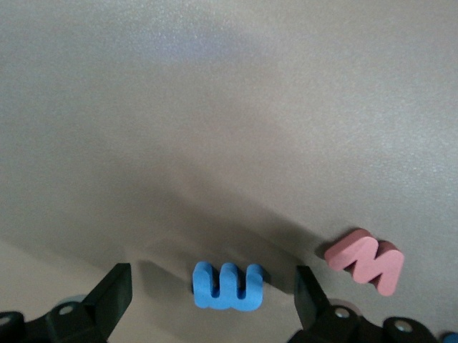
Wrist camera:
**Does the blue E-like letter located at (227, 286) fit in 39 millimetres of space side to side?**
yes

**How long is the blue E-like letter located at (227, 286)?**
0.037 metres

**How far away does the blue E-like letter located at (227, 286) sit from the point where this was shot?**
0.144 metres

